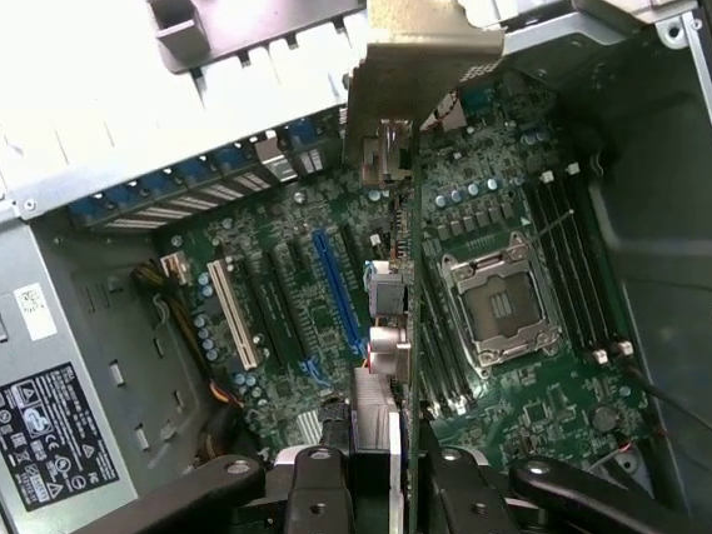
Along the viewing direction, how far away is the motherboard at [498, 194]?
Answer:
382 millimetres
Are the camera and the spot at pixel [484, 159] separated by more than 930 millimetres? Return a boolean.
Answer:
false
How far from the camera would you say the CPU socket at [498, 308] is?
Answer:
386 millimetres
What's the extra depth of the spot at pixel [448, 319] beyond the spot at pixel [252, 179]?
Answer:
77 millimetres
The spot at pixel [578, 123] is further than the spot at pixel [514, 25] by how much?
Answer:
118 millimetres
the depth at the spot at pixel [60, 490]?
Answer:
239 millimetres
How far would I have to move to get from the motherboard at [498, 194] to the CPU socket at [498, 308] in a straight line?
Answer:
88 millimetres
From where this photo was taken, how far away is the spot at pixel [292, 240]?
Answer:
380 millimetres
